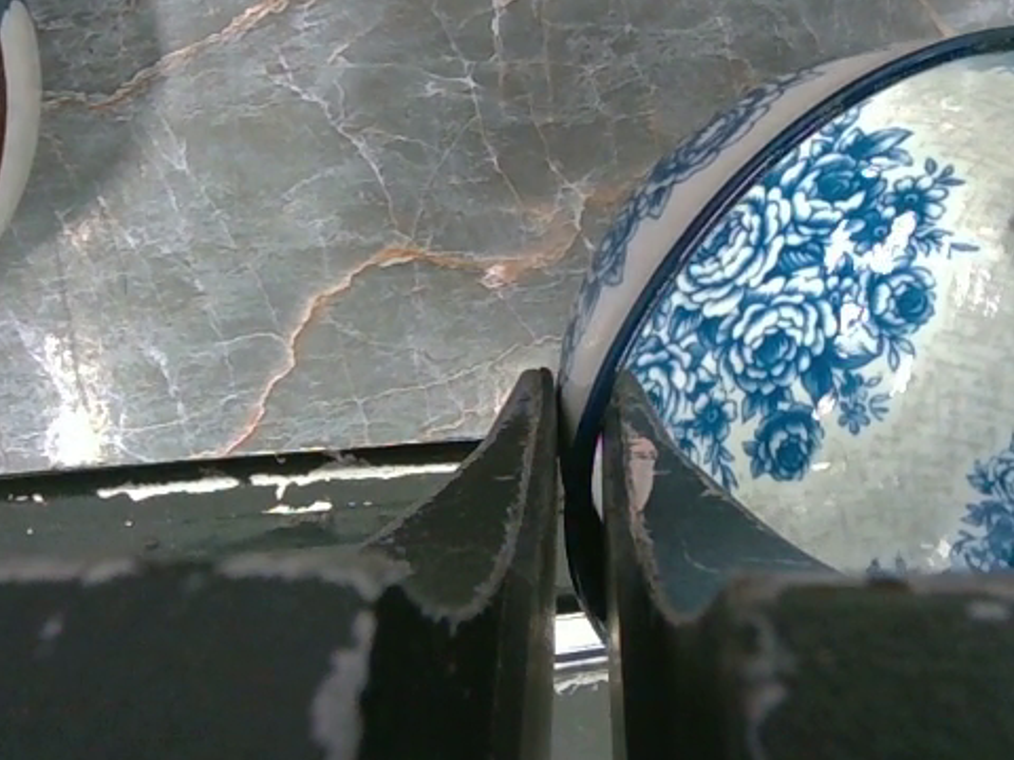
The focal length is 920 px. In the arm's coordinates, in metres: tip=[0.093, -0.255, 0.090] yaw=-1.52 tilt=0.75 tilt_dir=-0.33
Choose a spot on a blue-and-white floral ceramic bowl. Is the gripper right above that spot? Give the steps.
Blue-and-white floral ceramic bowl: at (873, 383)
Going straight down, the gripper lands at: (476, 295)
Error right in the picture ≈ 0.068 m
Error up in the picture ≈ -0.009 m
Picture right, in the arm's axes = (cos(yaw), sin(yaw)) = (cos(-1.52), sin(-1.52)) = (0.051, -0.999)
Picture up, in the arm's axes = (-sin(yaw), cos(yaw)) = (0.999, 0.051)
Move = error right × picture right + error up × picture up = 0.068 × (0.051, -0.999) + (-0.009) × (0.999, 0.051) = (-0.006, -0.068) m
New position = tip + move = (0.093, -0.255) + (-0.006, -0.068) = (0.087, -0.323) m
Distance to move = √((-0.006)² + (-0.068)²) = 0.068 m
Lined up (within 0.02 m)? 0.068 ≥ 0.02, so no
